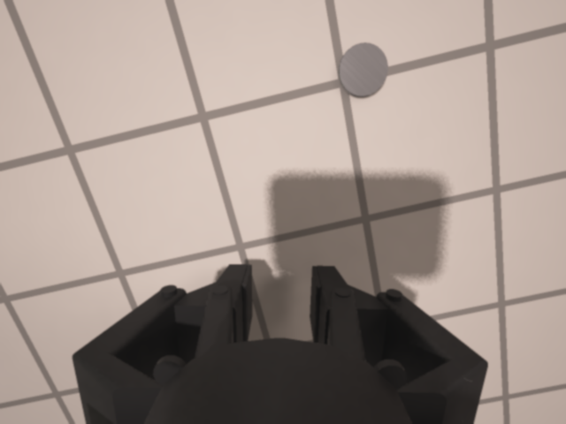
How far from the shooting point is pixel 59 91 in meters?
0.107

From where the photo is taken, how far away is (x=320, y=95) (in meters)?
0.108

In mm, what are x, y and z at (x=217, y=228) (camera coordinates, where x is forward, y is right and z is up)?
(121, -28, -7)

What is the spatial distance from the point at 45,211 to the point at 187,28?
0.095 m

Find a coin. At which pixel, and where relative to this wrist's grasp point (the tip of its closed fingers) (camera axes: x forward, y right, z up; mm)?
(363, 70), offset (-5, 30, 84)

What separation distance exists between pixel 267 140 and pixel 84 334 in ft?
0.413

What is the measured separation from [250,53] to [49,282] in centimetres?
13.2

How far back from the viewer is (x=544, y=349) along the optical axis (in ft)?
0.451

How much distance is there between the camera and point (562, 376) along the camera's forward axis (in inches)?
5.57

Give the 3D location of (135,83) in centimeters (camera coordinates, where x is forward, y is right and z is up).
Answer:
(10.6, -5.6, 4.9)

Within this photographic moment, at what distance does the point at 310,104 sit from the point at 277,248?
0.061m

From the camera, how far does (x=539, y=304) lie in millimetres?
131

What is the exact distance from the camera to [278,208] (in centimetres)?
11.9

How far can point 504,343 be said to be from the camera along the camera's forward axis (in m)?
0.136

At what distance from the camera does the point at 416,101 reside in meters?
0.109
